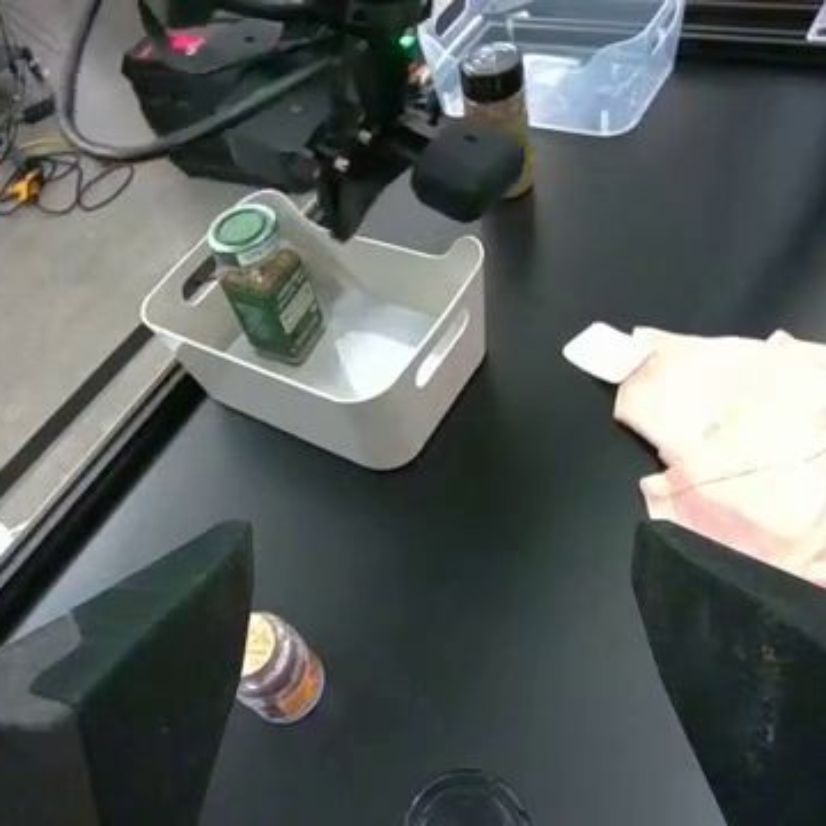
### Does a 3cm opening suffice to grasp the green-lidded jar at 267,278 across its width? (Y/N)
N

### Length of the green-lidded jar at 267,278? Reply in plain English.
In the real world, the longest dimension of the green-lidded jar at 267,278 is about 11.2cm.

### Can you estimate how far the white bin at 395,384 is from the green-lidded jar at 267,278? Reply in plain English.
The straight-line distance between the green-lidded jar at 267,278 and the white bin at 395,384 is 12.6cm.

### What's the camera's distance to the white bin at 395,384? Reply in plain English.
The depth at the white bin at 395,384 is 39.4cm.

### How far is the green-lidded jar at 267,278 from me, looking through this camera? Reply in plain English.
The estimated depth of the green-lidded jar at 267,278 from the camera is 46.4cm.

